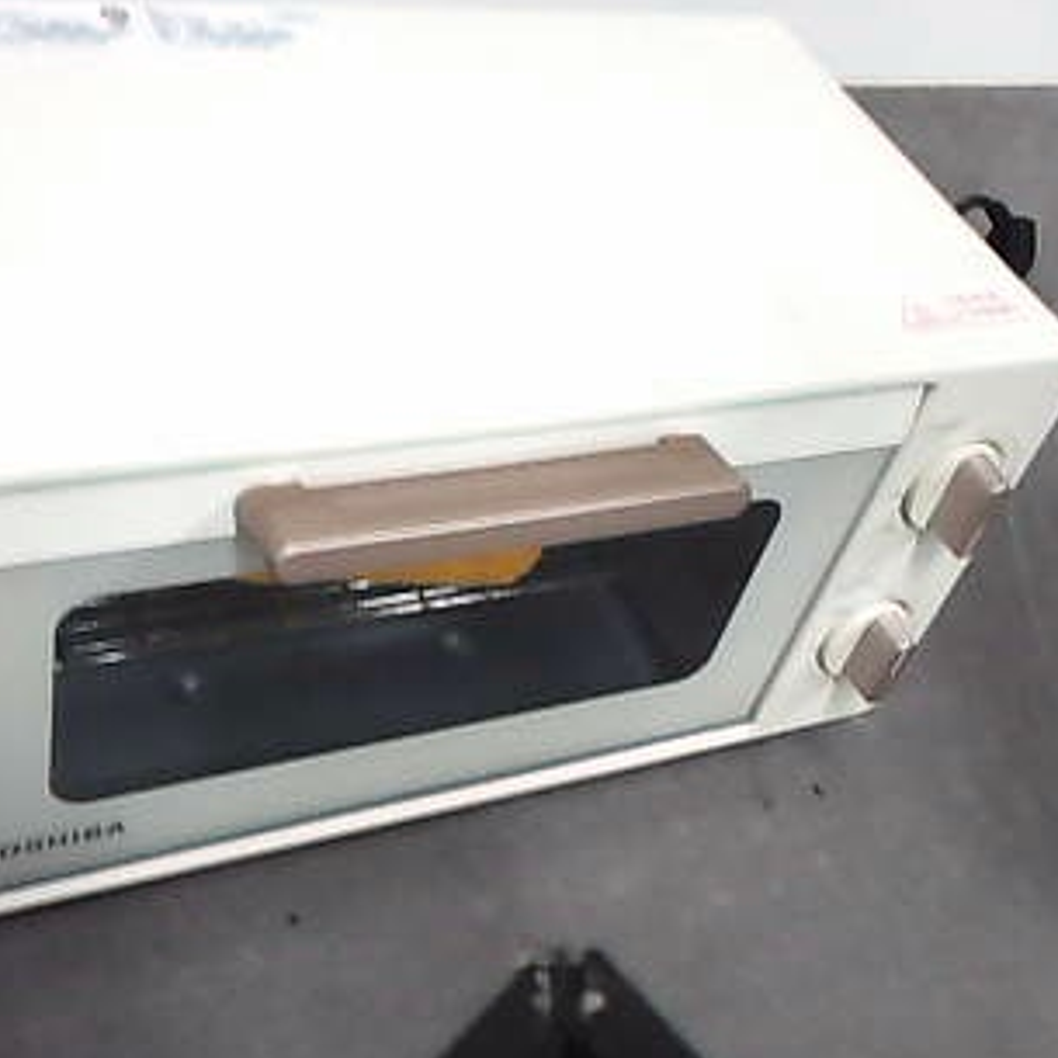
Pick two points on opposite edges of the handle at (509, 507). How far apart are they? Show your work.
True span ≈ 13.2 cm
Edges: (246, 539), (742, 479)
Span in pixels = √((742 − 246)² + (539 − 479)²) = 500 px
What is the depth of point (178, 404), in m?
0.370
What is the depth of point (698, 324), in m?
0.444
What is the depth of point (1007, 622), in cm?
72.1
